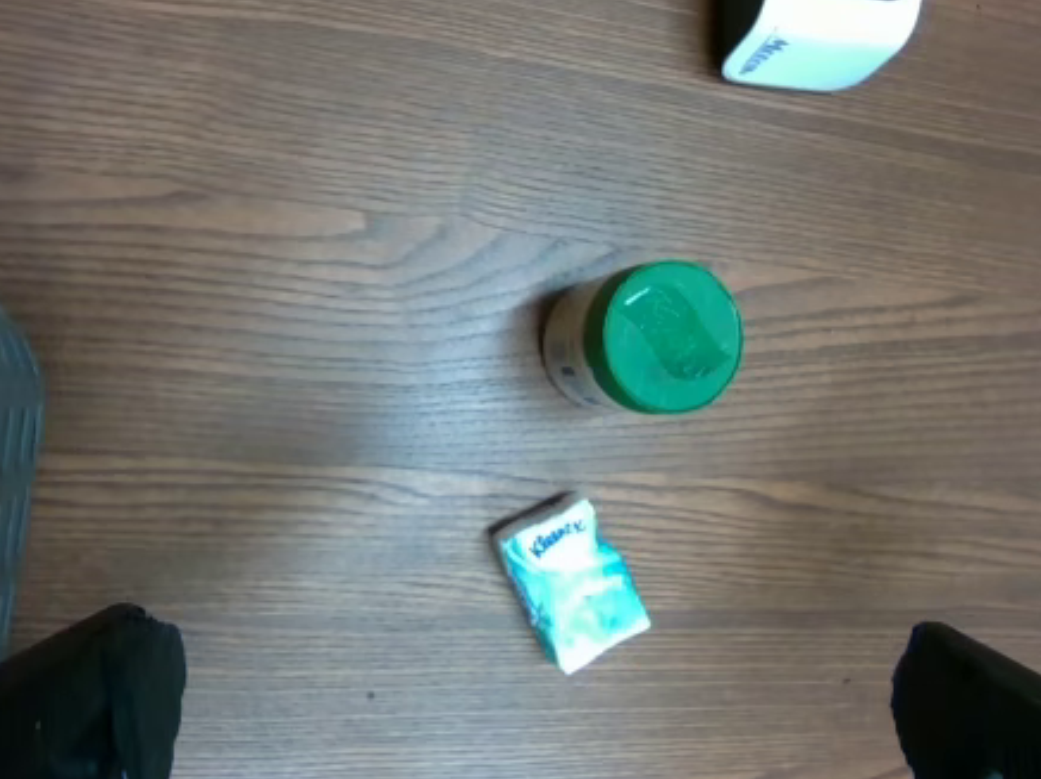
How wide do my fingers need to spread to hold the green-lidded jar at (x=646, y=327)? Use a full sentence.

Width-wise, the green-lidded jar at (x=646, y=327) comes in at 6 cm.

